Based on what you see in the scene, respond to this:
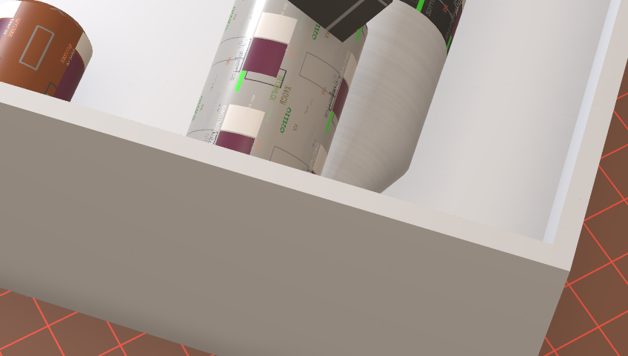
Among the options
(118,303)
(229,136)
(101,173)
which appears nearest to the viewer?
(101,173)

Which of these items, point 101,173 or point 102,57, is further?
point 102,57

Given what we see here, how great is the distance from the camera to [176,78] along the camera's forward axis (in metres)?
0.982

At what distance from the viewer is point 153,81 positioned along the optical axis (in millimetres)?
980

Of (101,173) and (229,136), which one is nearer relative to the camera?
(101,173)

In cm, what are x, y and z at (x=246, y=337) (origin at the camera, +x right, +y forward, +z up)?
(-3.7, 85.7, -8.7)

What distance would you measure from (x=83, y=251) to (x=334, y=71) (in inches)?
6.42

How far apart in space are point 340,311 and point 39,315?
20.6cm

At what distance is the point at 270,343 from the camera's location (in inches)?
33.61

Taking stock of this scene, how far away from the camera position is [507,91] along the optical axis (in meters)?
0.983

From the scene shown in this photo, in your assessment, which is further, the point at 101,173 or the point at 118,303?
the point at 118,303

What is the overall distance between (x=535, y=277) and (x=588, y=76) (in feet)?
1.059

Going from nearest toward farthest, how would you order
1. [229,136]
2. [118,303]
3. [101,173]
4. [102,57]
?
[101,173] → [229,136] → [118,303] → [102,57]

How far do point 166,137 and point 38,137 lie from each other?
0.220 ft

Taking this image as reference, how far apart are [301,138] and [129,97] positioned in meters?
0.205

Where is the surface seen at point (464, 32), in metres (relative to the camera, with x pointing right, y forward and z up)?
(0.096, 1.005, 0.093)

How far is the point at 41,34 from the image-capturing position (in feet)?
3.023

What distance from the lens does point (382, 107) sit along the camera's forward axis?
878 mm

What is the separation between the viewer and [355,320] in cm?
79.4

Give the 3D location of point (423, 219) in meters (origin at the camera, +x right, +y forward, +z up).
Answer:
(0.048, 0.691, -0.018)

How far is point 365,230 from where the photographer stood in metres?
0.708

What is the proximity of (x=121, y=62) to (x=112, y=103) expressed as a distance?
0.030 meters

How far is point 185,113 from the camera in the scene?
970mm
